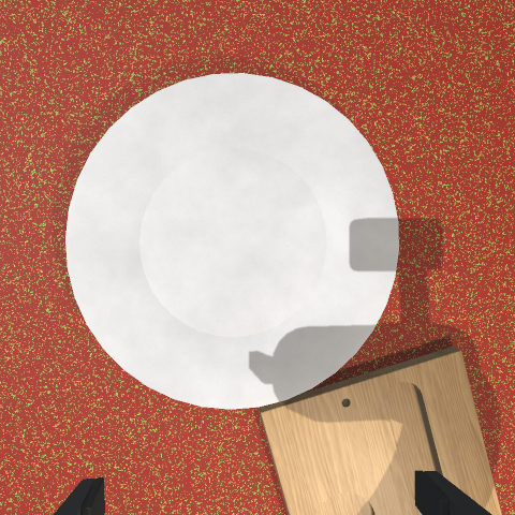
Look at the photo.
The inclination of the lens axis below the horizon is 79 deg.
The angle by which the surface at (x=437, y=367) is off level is 0 deg.
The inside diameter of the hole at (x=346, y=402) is 0.7 cm.
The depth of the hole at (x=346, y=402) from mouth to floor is 0.6 cm.
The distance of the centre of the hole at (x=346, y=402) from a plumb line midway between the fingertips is 13.7 cm.
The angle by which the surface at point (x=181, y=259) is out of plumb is 90 deg.
